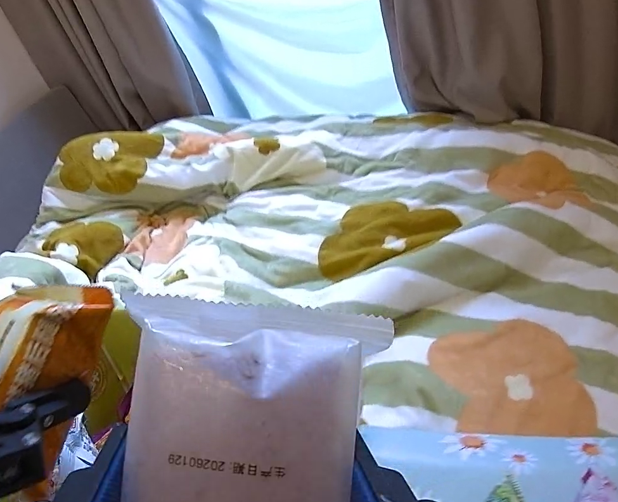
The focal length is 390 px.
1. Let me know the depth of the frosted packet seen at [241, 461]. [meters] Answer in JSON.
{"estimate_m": 0.09}
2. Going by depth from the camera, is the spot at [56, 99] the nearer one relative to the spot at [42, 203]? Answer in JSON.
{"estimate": false}
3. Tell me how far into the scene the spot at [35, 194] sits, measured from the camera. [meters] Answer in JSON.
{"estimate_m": 1.08}
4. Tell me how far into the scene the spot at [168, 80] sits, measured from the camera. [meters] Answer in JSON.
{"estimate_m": 1.24}
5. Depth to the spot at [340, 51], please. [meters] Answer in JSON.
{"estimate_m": 1.26}
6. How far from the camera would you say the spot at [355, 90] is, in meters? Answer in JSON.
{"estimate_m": 1.35}
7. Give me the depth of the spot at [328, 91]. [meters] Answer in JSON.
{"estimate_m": 1.38}
